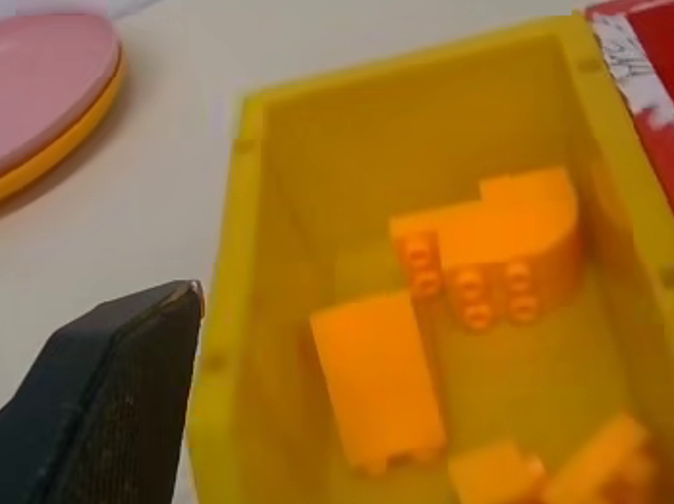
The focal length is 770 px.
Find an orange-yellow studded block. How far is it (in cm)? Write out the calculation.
Location: (371, 346)
Opposite edges: (359, 300), (400, 457)
Apparent span = √((400 - 359)² + (457 - 300)²) = 162 px
Actual span ≈ 4.7 cm
Depth = focal length × actual span / apparent span = 770 × 4.7 / 162 = 22.3 cm
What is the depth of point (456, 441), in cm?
22.6
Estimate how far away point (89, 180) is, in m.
0.400
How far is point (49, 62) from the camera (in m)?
0.479
